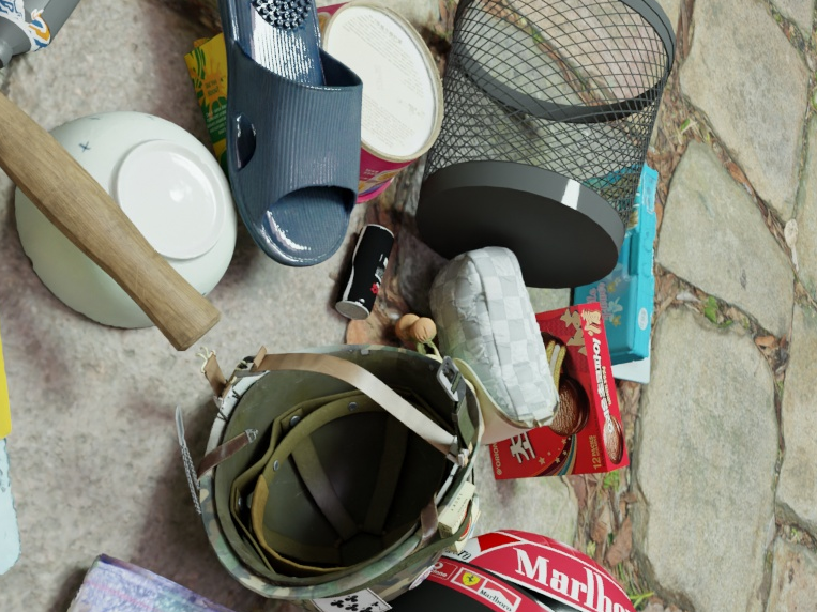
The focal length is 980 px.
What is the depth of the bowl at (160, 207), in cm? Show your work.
Edge pixels: (14, 220), (237, 220)
Physical size ≈ 15.3 cm
Size in the image = 237 - 14 = 223 px
Distance from the camera = focal length · physical size / size in the image = 980 · 15.3 / 223 = 67.2 cm
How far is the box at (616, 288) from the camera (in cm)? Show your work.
Edge pixels: (643, 166), (632, 381)
Physical size ≈ 24.4 cm
Size in the image = √((643 - 632)² + (381 - 166)²) = 215 px
Distance from the camera = focal length · physical size / size in the image = 980 · 24.4 / 215 = 111.2 cm
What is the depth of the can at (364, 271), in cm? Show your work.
Edge pixels: (381, 225), (350, 319)
Physical size ≈ 8.6 cm
Size in the image = √((381 - 350)² + (319 - 225)²) = 99 px
Distance from the camera = focal length · physical size / size in the image = 980 · 8.6 / 99 = 85.1 cm
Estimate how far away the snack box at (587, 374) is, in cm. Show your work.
Edge pixels: (559, 309), (559, 475)
Physical size ≈ 15.8 cm
Size in the image = 475 - 309 = 166 px
Distance from the camera = focal length · physical size / size in the image = 980 · 15.8 / 166 = 93.3 cm
